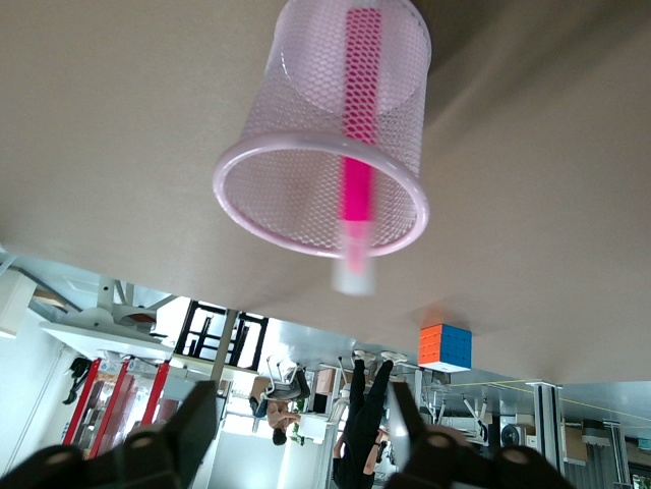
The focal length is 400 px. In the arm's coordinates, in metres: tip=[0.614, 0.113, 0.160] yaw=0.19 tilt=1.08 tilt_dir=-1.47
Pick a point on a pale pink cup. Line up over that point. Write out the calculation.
Pale pink cup: at (296, 163)
Going straight down, the gripper lands at: (332, 233)
Error right in the picture ≈ -0.023 m
Error up in the picture ≈ 0.006 m
Picture right, in the arm's axes = (cos(yaw), sin(yaw)) = (cos(0.19), sin(0.19)) = (0.982, 0.189)
Picture up, in the arm's axes = (-sin(yaw), cos(yaw)) = (-0.189, 0.982)
Move = error right × picture right + error up × picture up = -0.023 × (0.982, 0.189) + 0.006 × (-0.189, 0.982) = (-0.024, 0.002) m
New position = tip + move = (0.614, 0.113) + (-0.024, 0.002) = (0.590, 0.115) m
Length of the move = √((-0.024)² + 0.002²) = 0.024 m
Lined up already (within 0.02 m)? 0.024 ≥ 0.02, so no
